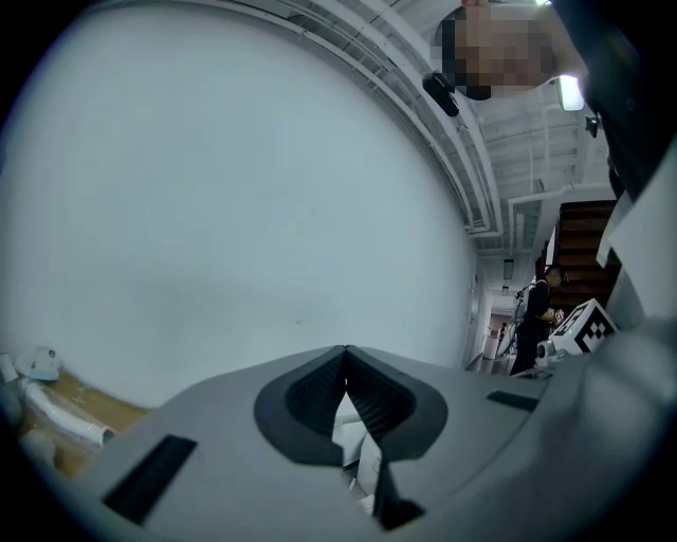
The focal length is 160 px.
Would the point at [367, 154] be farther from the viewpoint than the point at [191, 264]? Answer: Yes
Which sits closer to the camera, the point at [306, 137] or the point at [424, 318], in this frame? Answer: The point at [306, 137] is closest.
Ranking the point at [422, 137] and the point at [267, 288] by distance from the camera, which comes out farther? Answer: Farther: the point at [422, 137]
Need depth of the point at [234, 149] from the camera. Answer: Roughly 38.4 cm.
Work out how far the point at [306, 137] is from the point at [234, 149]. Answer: Somewhere around 29.5 cm.
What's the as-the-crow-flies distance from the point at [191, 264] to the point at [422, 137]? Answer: Approximately 180.0 cm.
